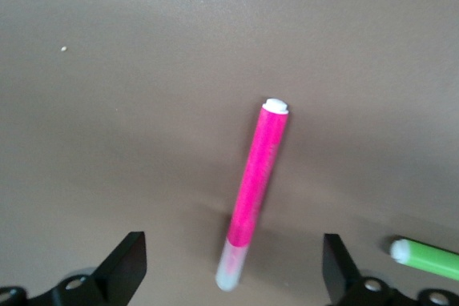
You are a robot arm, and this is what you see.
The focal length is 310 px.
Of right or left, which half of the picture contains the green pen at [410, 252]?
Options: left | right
right
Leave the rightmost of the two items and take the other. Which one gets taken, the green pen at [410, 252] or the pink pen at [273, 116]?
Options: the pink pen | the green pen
the pink pen
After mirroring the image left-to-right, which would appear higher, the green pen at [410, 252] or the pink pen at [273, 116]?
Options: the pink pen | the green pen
the pink pen
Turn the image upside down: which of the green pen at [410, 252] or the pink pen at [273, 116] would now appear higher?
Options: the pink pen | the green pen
the green pen
